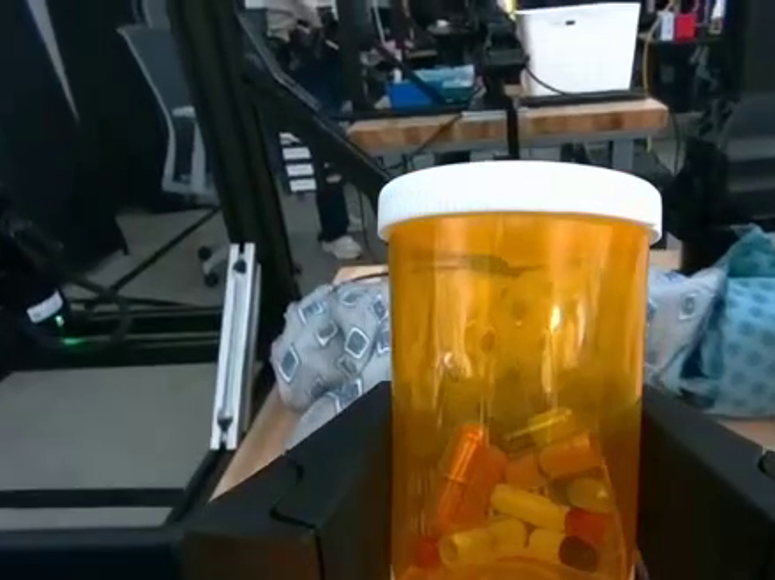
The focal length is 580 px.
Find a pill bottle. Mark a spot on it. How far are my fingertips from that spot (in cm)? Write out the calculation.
Where the fingertips would meet: pixel (519, 412), depth ≈ 10.9 cm
Pill bottle: pixel (518, 397), depth ≈ 8.1 cm
Forward = object depth − fingertip depth = 8.1 − 10.9 = -2.8 cm
Right of the fingertips ≈ -0.3 cm
Down from the fingertips ≈ -0.7 cm
Total distance = √(forward² + right² + down²) = √((-2.8)² + (-0.3)² + (-0.7)²) = 2.9 cm
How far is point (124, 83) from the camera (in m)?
3.061
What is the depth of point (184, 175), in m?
2.626
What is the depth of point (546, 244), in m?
0.080
